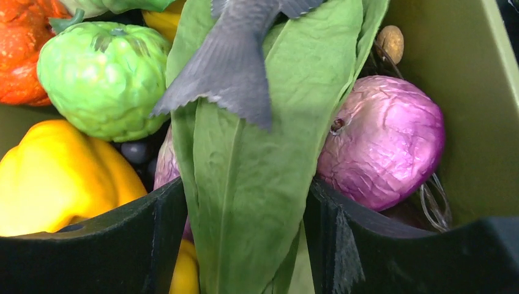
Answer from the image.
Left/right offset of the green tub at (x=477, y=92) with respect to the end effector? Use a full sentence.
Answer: The lateral shift required before the jaws line up with the green tub at (x=477, y=92) is 103 millimeters right.
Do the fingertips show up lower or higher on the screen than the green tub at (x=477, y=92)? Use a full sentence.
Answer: The fingertips are lower in the picture.
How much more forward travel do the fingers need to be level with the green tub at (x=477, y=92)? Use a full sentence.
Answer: In the pointing direction, the distance still to close between the jaws and the green tub at (x=477, y=92) is 8 millimeters.
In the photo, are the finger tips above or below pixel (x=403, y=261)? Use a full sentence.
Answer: The finger tips appear above pixel (x=403, y=261) in the photo.
